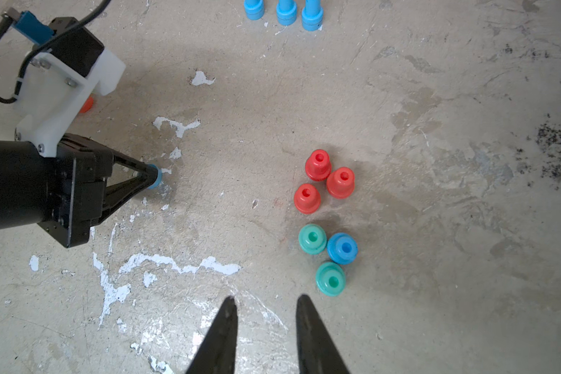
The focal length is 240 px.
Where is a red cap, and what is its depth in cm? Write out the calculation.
Location: (341, 180)
Edges: (326, 182), (354, 182)
Apparent size = 354 − 326 = 28 px
True size ≈ 2.5 cm
Distance = focal length × true size / apparent size = 240 × 2.5 / 28 = 21.4 cm
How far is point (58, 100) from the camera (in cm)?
17.5
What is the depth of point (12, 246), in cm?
28.0
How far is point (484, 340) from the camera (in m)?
0.20
